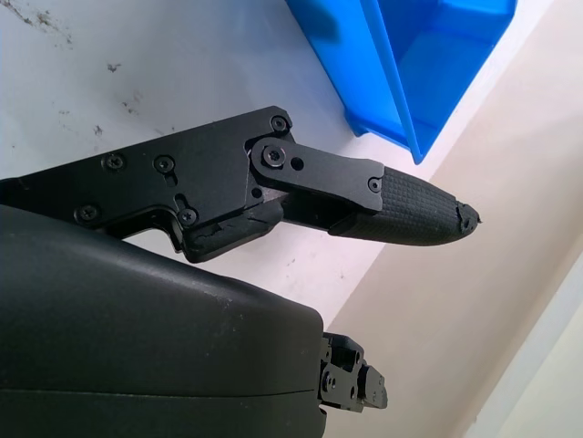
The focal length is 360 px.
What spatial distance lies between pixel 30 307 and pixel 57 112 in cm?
12.4

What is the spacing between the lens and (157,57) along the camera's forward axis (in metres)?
0.163

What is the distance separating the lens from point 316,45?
228mm

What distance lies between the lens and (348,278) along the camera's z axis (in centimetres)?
50.8

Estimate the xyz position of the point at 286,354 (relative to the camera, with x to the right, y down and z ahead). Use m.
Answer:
(-0.003, 0.030, 0.080)

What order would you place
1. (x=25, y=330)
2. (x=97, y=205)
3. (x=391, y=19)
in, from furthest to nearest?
(x=391, y=19) → (x=97, y=205) → (x=25, y=330)

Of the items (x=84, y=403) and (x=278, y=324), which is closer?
(x=84, y=403)

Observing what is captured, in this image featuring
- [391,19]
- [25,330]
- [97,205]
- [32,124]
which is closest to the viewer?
[25,330]

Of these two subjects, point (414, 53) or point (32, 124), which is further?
point (414, 53)

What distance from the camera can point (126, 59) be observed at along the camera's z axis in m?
0.153

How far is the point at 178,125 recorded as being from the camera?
0.611 feet

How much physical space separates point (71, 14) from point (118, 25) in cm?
1.8

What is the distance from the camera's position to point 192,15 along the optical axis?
167mm

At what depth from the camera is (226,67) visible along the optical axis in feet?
0.635

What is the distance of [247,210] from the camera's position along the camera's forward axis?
8.2 centimetres

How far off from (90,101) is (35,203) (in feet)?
0.341

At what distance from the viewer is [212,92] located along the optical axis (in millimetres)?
194

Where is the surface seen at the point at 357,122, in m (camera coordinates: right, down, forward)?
(0.049, -0.081, 0.298)

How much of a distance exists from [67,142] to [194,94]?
6.5cm

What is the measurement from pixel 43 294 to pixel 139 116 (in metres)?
0.139

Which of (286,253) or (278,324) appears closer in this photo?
(278,324)

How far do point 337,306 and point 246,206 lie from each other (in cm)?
46.3

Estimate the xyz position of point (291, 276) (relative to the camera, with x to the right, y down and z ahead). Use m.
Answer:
(-0.008, 0.057, 0.367)
